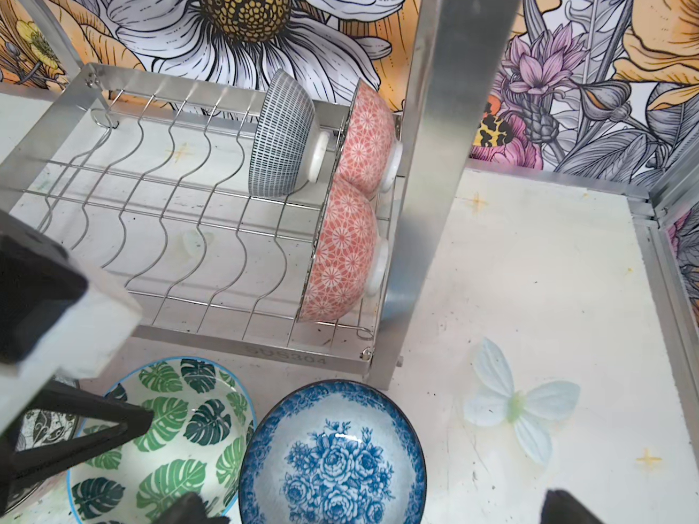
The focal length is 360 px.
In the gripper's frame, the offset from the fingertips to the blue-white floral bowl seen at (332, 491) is 2.9 cm left, 14.7 cm down and 11.9 cm forward.
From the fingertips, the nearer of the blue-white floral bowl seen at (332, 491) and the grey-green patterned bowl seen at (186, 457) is the blue-white floral bowl.
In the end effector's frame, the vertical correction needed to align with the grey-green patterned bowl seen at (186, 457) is 14.3 cm down.
